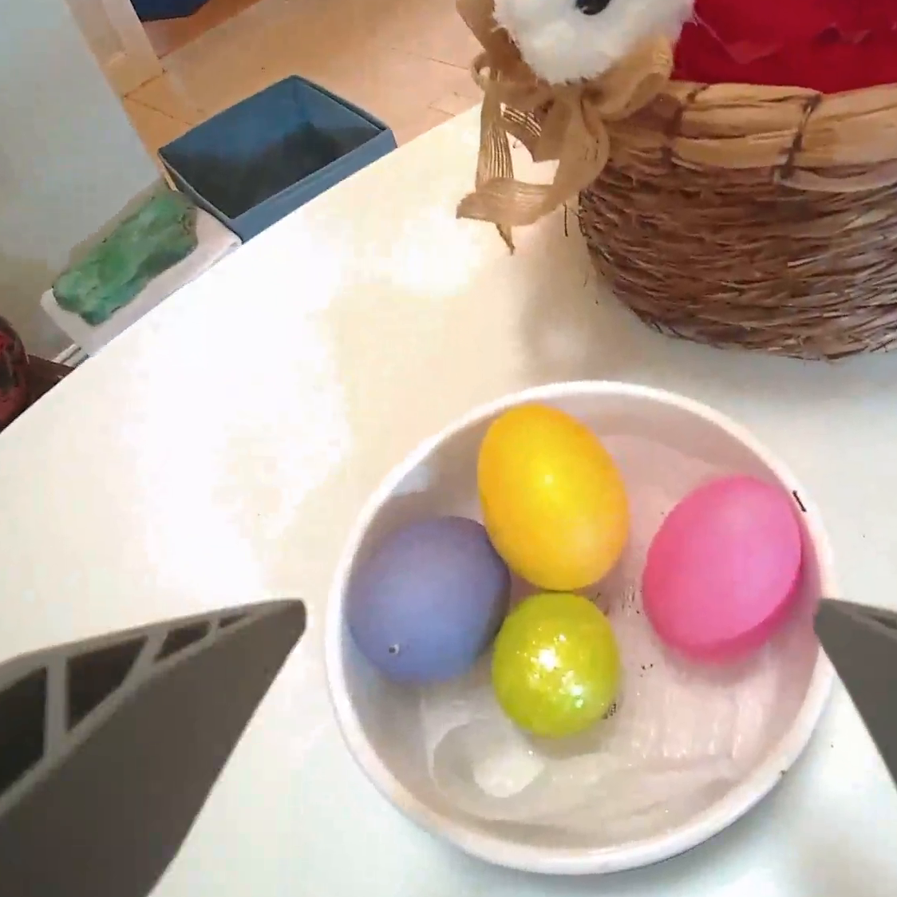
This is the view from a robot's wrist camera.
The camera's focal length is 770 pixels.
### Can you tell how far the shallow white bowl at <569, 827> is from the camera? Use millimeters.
It's roughly 178 mm from the lens.

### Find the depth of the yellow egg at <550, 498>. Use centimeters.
It's about 20.6 cm away.

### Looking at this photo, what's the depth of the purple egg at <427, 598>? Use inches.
Looks like 7.9 in.

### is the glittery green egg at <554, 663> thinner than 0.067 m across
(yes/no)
Yes

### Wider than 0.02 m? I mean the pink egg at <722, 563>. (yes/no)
Yes

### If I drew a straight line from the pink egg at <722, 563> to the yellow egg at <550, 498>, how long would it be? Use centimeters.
approx 4.8 cm

